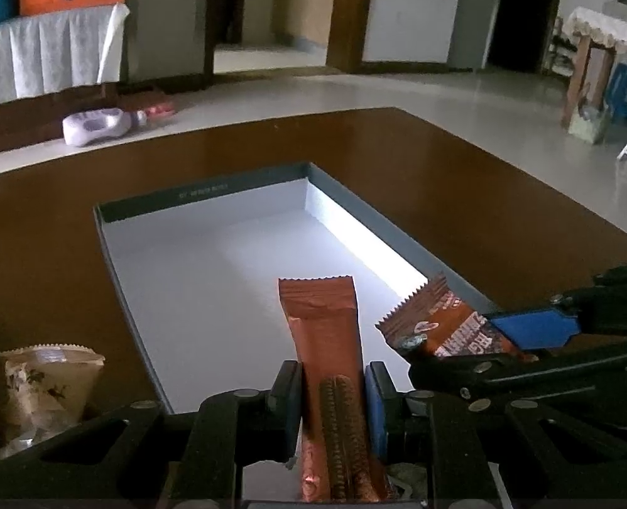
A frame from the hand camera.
how much farther is the point at (362,61) compared to the point at (249,351)
Give it in cm. Reply in plain English.
Answer: The depth gap between the point at (249,351) and the farther point at (362,61) is 236.8 cm.
How far from the camera would you say the point at (250,327) is (cm)? Reply in plain English.
Answer: In camera coordinates, the point at (250,327) has a depth of 25.3 cm.
So how far away from us is the point at (425,219) in this picture (cm)? Reply in plain English.
Answer: The depth of the point at (425,219) is 37.5 cm.
Does the point at (569,43) appear closer to the camera than the point at (463,219) in this picture? Answer yes or no.
Answer: no
Please tell me the depth of the point at (16,325) as seen from the camera. Give it in cm. Reply in plain English.
Answer: The point at (16,325) is at a depth of 23.4 cm.
